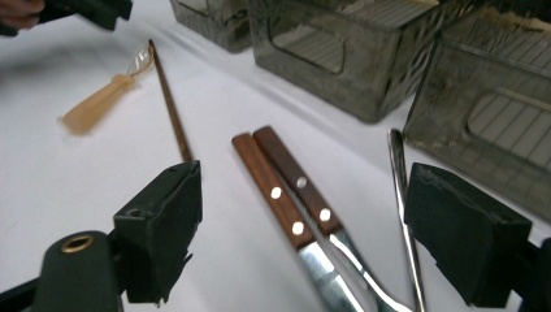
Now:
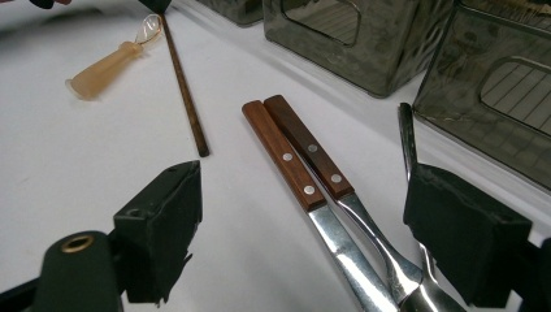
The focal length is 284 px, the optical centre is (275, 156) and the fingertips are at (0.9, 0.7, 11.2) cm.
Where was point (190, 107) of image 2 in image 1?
[181, 139]
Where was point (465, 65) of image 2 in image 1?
[451, 94]
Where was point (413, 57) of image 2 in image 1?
[401, 83]
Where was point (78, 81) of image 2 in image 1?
[70, 117]
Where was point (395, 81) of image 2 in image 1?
[384, 106]
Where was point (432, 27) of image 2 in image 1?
[418, 53]
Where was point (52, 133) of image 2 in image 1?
[43, 172]
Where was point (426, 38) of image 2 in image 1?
[413, 63]
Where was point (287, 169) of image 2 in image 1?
[276, 206]
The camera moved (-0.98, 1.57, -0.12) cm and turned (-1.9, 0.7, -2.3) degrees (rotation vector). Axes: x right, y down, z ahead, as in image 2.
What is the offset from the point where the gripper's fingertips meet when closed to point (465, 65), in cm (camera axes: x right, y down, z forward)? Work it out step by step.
Match in image 1: (451, 94)
Lens distortion: small
Corrected for the turn = (451, 94) rotated by (1.9, -0.7, 2.3) degrees = (450, 92)
Parallax in y = 92 - 65 = 27 px
Pixels from centre = 92 - 156 = -64 px
Depth = (focal length * move down - pixels from centre * move ahead) / parallax = (284 * 1.57 - (-64) * (-0.12)) / 27 = (445.88 - 7.68) / 27 = 438.2 / 27 = 16.2 cm
Right of the camera ~ 11.0 cm
Down from the camera ~ -5.2 cm
Offset = (right, down, depth) - fingertips = (11.0, -5.2, 16.2) - (0.9, 0.7, 11.2) = (10.1, -5.9, 5.0) cm
Between the fingers? no
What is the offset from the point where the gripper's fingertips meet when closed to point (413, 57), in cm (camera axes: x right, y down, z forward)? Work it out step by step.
Match in image 1: (401, 83)
Lens distortion: small
Corrected for the turn = (401, 83) rotated by (1.9, -0.7, 2.3) degrees = (401, 78)
Parallax in y = 78 - 57 = 21 px
Pixels from centre = 78 - 156 = -78 px
Depth = (focal length * move down - pixels from centre * move ahead) / parallax = (284 * 1.57 - (-78) * (-0.12)) / 21 = (445.88 - 9.36) / 21 = 436.52 / 21 = 20.8 cm
Right of the camera ~ 10.3 cm
Down from the camera ~ -7.3 cm
Offset = (right, down, depth) - fingertips = (10.3, -7.3, 20.8) - (0.9, 0.7, 11.2) = (9.4, -8.0, 9.6) cm
Between the fingers? no
